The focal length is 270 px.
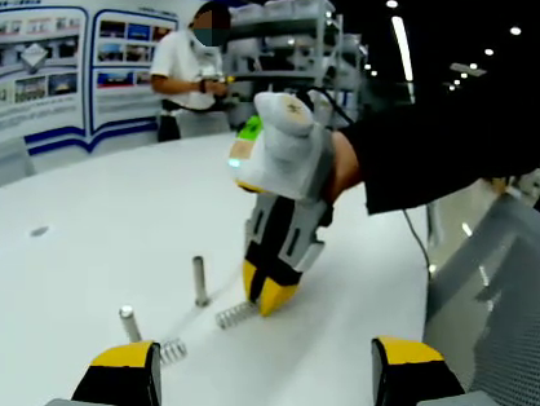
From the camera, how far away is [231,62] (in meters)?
2.557

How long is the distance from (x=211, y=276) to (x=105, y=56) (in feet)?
7.609

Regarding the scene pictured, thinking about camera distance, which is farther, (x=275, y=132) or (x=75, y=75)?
(x=75, y=75)

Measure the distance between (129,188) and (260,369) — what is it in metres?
0.566

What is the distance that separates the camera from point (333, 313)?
0.895 feet

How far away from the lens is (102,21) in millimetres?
1577

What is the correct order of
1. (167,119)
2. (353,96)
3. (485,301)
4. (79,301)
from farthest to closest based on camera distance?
(353,96) > (167,119) > (79,301) > (485,301)

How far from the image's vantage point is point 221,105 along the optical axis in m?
1.639

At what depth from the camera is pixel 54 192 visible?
1.887 ft

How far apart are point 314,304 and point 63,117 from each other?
7.359 ft

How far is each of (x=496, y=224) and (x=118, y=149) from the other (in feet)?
8.311

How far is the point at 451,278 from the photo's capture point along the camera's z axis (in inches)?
11.53

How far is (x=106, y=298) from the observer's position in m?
0.260

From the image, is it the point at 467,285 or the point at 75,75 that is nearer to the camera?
the point at 467,285

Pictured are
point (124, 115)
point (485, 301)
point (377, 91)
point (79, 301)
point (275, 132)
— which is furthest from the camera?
point (377, 91)

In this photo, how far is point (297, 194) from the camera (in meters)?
0.206

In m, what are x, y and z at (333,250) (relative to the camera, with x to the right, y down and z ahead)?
(0.097, 0.071, 0.401)

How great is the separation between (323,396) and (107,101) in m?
2.457

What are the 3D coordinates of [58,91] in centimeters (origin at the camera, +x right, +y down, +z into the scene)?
(-158.7, -87.6, 149.2)

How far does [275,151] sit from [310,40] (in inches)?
124.71

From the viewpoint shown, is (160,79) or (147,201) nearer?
(147,201)

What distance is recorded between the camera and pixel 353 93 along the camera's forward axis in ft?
10.454

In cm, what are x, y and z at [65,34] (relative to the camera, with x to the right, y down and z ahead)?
(-154.1, -132.2, 134.9)
